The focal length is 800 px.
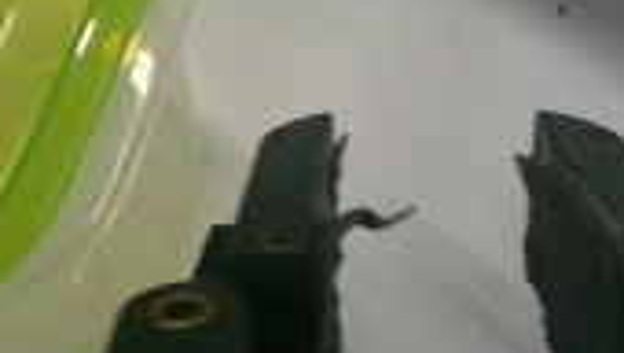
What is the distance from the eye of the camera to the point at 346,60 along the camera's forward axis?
0.165 metres

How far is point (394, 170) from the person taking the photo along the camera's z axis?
15.2 cm

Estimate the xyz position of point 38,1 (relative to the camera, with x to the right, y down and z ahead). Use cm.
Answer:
(-5.7, -3.7, 17.1)

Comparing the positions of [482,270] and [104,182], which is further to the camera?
[104,182]

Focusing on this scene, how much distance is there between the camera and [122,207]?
0.533 feet

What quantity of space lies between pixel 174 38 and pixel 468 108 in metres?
0.066

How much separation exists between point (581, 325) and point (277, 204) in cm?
3.4

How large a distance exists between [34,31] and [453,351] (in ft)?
0.350

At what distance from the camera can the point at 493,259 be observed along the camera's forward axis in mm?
139

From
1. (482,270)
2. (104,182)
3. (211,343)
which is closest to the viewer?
(211,343)

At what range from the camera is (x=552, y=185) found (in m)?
0.090

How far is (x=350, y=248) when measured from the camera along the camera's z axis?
14.7cm

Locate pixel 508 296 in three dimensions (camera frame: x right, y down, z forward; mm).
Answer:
(34, 20, 136)

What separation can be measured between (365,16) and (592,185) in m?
0.095

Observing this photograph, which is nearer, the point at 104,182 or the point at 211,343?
the point at 211,343

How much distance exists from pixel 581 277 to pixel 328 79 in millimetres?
91

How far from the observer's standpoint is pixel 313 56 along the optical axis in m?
0.167

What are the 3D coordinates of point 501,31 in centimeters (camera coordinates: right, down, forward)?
(3.9, -3.0, 15.9)

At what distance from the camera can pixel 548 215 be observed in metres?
0.091

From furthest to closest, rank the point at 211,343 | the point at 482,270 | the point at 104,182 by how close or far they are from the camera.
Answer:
1. the point at 104,182
2. the point at 482,270
3. the point at 211,343

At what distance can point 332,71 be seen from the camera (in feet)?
0.540

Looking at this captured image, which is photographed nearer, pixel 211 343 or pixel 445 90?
pixel 211 343

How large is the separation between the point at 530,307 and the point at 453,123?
3.9 cm
